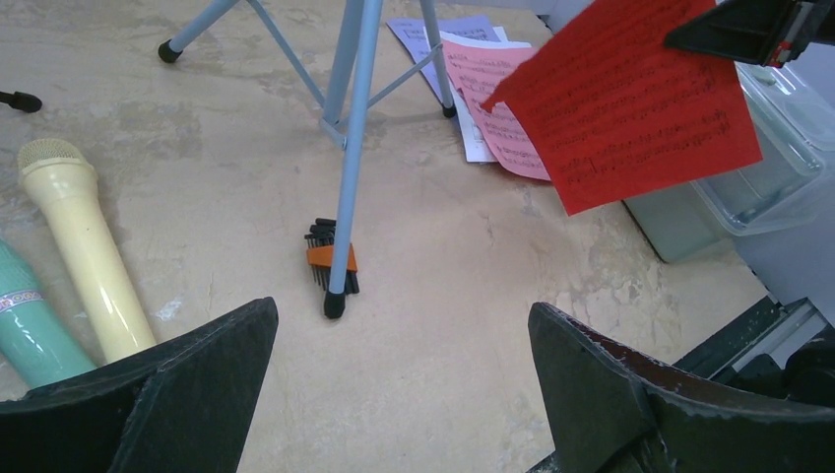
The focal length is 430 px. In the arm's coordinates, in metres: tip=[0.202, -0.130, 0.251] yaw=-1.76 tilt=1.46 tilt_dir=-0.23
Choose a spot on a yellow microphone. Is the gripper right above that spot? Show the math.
Yellow microphone: at (59, 177)
Spot straight below the gripper: (311, 437)
Offset right in the picture ≈ -0.228 m
Offset up in the picture ≈ 0.164 m
Picture right, in the arm's axes = (cos(yaw), sin(yaw)) = (cos(-1.76), sin(-1.76)) = (-0.188, -0.982)
Picture up, in the arm's axes = (-sin(yaw), cos(yaw)) = (0.982, -0.188)
Move = offset right · picture right + offset up · picture up = -0.228 · (-0.188, -0.982) + 0.164 · (0.982, -0.188) = (0.204, 0.193) m
New position = tip + move = (0.202, -0.130) + (0.204, 0.193) = (0.406, 0.063) m
Length of the move = √(0.204² + 0.193²) = 0.281 m
Lined up (within 0.02 m)? 0.281 ≥ 0.02, so no
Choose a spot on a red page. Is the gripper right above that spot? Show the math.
Red page: at (627, 105)
Spot straight below the gripper: (311, 437)
Offset right in the picture ≈ 0.261 m
Offset up in the picture ≈ 0.308 m
Picture right, in the arm's axes = (cos(yaw), sin(yaw)) = (cos(-1.76), sin(-1.76)) = (-0.188, -0.982)
Picture up, in the arm's axes = (-sin(yaw), cos(yaw)) = (0.982, -0.188)
Move = offset right · picture right + offset up · picture up = 0.261 · (-0.188, -0.982) + 0.308 · (0.982, -0.188) = (0.253, -0.314) m
New position = tip + move = (0.202, -0.130) + (0.253, -0.314) = (0.455, -0.444) m
Length of the move = √(0.253² + (-0.314)²) = 0.403 m
Lined up (within 0.02 m)? 0.403 ≥ 0.02, so no
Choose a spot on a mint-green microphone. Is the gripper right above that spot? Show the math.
Mint-green microphone: at (47, 359)
Spot straight below the gripper: (311, 437)
Offset right in the picture ≈ -0.180 m
Offset up in the picture ≈ 0.030 m
Picture right, in the arm's axes = (cos(yaw), sin(yaw)) = (cos(-1.76), sin(-1.76)) = (-0.188, -0.982)
Picture up, in the arm's axes = (-sin(yaw), cos(yaw)) = (0.982, -0.188)
Move = offset right · picture right + offset up · picture up = -0.180 · (-0.188, -0.982) + 0.030 · (0.982, -0.188) = (0.063, 0.171) m
New position = tip + move = (0.202, -0.130) + (0.063, 0.171) = (0.265, 0.041) m
Length of the move = √(0.063² + 0.171²) = 0.182 m
Lined up (within 0.02 m)? 0.182 ≥ 0.02, so no
